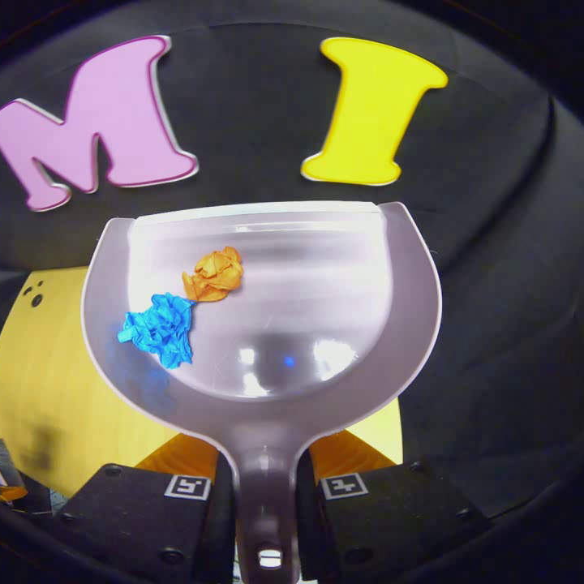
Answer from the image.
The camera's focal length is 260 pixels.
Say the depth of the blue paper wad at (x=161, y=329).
About 0.143 m.

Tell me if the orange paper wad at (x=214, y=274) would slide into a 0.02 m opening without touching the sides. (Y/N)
N.

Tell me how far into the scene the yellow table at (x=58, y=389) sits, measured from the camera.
About 0.434 m.

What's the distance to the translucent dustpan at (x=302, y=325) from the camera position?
About 0.142 m.

